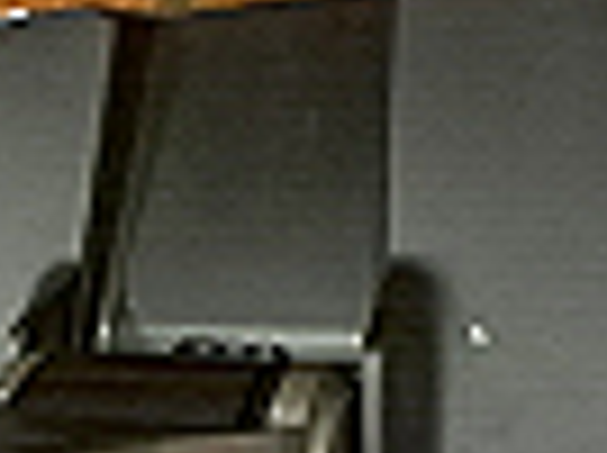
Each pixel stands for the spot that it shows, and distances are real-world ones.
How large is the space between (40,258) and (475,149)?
0.884 feet

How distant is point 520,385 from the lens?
398 millimetres

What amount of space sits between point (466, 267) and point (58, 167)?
0.259 m

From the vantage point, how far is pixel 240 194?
49.5 cm

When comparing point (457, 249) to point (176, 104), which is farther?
point (176, 104)

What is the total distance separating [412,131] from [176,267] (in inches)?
6.66

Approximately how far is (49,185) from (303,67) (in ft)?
0.568

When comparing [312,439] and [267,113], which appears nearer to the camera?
[312,439]

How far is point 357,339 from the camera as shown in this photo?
1.467 feet

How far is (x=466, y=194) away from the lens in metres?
0.417

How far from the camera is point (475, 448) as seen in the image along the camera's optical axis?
39.9 cm

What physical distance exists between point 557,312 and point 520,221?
0.156 ft

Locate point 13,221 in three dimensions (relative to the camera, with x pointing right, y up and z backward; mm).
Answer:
(-183, 3, -514)

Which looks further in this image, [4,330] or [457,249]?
[4,330]

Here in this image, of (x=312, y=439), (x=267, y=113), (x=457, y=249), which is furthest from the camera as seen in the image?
(x=267, y=113)

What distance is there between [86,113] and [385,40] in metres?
0.188

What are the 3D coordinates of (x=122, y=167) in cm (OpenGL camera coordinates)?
(-11.6, 3.7, -52.0)

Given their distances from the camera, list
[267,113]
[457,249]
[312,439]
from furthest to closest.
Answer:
[267,113]
[457,249]
[312,439]

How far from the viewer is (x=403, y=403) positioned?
0.407 metres

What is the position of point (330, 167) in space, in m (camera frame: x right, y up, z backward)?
(0.016, 0.034, -0.476)

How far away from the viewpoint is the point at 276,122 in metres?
0.497

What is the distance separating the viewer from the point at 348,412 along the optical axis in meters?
0.372

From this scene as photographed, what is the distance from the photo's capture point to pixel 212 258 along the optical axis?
0.492 metres
